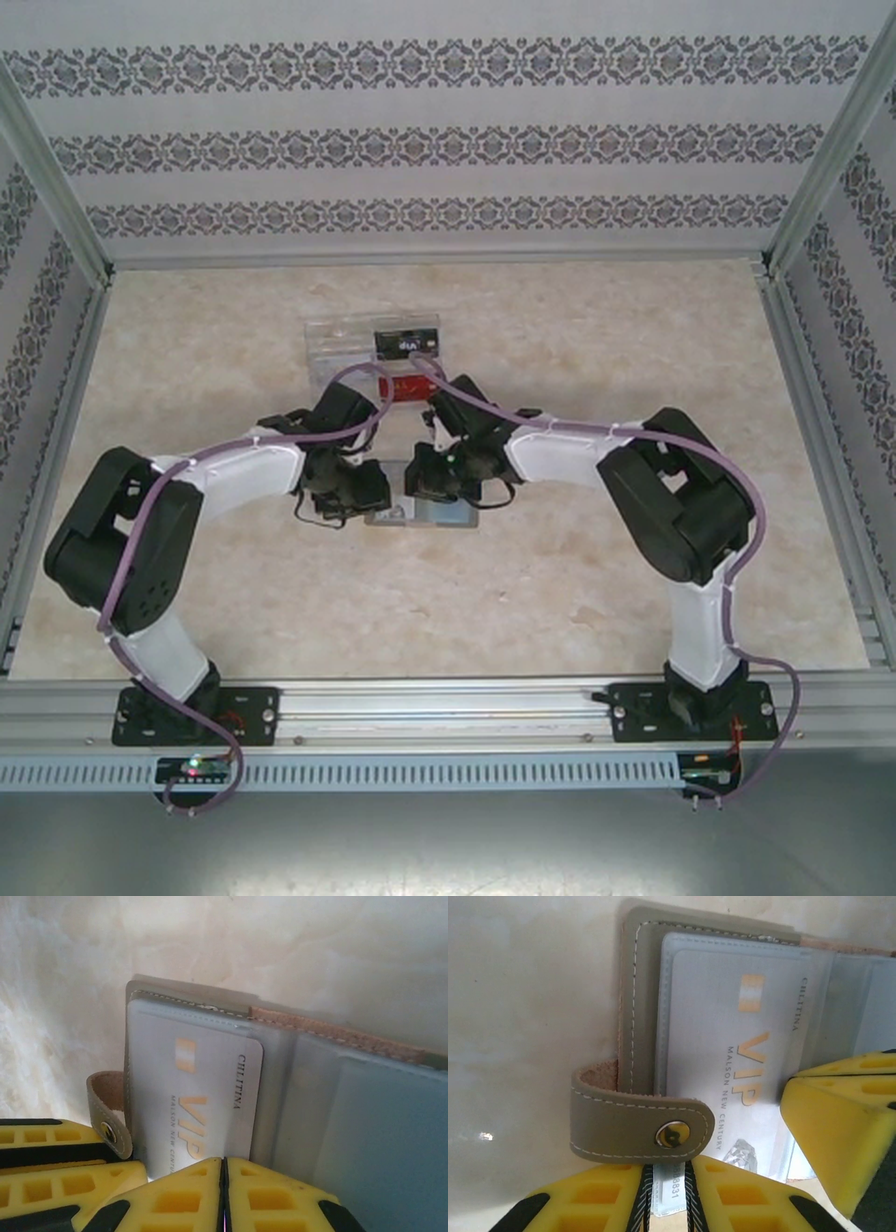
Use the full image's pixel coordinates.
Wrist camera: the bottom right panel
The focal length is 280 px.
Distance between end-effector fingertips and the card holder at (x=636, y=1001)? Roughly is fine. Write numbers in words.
Six centimetres
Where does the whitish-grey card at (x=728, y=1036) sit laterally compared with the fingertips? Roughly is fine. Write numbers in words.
Right by two centimetres
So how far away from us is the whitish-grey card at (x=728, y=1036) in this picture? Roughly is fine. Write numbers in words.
Nine centimetres
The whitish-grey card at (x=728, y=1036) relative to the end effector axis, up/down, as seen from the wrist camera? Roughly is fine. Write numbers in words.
Up by four centimetres
